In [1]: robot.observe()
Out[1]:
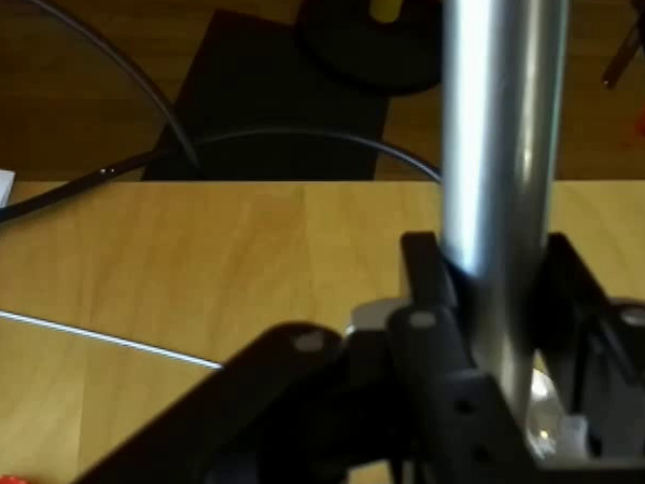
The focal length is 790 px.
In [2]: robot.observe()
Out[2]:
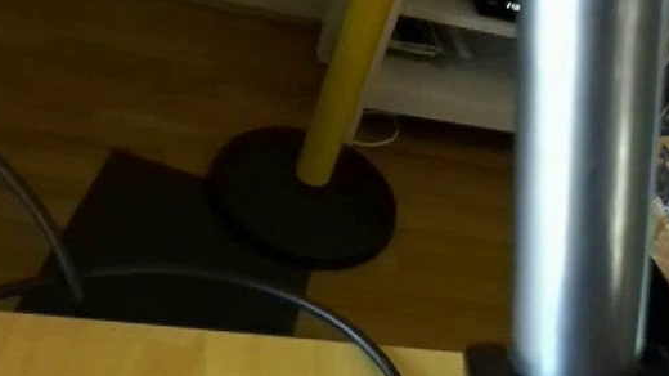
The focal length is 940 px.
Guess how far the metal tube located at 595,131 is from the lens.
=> about 0.133 metres
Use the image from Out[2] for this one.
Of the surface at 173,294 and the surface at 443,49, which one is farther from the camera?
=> the surface at 443,49
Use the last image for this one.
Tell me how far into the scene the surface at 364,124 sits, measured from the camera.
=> about 1.883 metres
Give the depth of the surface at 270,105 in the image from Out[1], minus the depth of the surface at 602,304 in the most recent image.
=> 1.337 metres
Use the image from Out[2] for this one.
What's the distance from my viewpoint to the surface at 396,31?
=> about 1.757 metres
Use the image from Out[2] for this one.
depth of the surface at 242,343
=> about 0.498 metres
